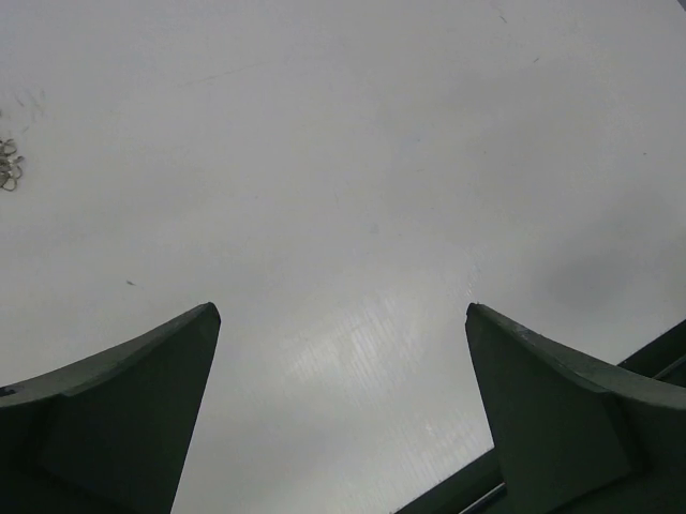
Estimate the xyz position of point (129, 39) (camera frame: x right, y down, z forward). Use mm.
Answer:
(-219, -228, 422)

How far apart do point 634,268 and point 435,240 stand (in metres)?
0.229

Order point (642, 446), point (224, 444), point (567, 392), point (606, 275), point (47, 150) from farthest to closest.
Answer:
point (606, 275) → point (47, 150) → point (224, 444) → point (567, 392) → point (642, 446)

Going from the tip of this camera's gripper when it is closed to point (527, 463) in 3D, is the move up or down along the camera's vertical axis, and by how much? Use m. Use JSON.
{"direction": "down", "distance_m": 0.031}

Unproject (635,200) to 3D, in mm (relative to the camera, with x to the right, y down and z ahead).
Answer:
(333, -72, 479)

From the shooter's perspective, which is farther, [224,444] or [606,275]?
[606,275]

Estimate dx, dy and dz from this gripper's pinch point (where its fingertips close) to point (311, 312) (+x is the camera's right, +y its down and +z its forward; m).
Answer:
(-0.029, 0.027, 0.230)

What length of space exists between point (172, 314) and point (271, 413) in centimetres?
12.0

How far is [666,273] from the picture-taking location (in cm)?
46.0

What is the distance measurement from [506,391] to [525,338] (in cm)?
1.7

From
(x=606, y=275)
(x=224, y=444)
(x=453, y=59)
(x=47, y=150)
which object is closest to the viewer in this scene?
(x=224, y=444)

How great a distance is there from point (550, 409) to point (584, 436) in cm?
1.3

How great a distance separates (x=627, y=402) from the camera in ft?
0.214

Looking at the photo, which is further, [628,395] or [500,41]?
[500,41]

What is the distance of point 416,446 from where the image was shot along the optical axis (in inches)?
14.37

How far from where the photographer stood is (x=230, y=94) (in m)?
0.425

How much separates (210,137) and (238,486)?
0.313 metres

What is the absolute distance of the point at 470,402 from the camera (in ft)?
1.258

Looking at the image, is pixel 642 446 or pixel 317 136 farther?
pixel 317 136

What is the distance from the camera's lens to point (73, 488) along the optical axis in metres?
0.072

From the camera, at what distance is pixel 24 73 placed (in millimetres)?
393

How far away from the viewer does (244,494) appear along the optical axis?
33.1cm

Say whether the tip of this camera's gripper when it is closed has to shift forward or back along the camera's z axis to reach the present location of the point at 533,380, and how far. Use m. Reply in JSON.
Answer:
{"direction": "back", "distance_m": 0.053}

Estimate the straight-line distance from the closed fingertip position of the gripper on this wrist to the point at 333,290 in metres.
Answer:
0.239

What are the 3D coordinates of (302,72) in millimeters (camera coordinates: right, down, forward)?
(-46, -204, 447)

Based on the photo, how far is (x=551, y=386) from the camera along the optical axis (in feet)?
0.289
